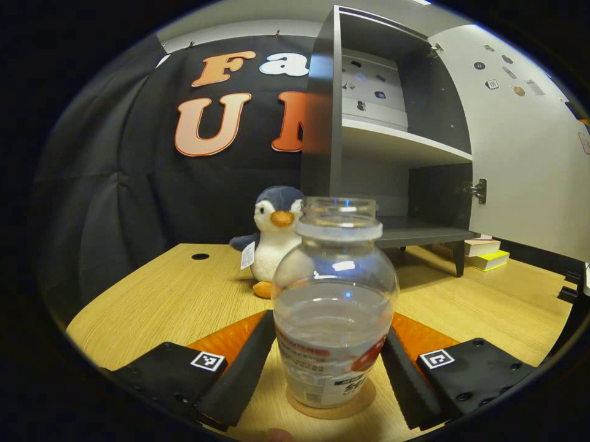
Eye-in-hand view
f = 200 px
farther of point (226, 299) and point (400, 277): point (400, 277)
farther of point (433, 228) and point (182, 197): point (182, 197)
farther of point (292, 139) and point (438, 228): point (292, 139)
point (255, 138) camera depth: 66 centimeters
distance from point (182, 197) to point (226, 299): 55 centimeters
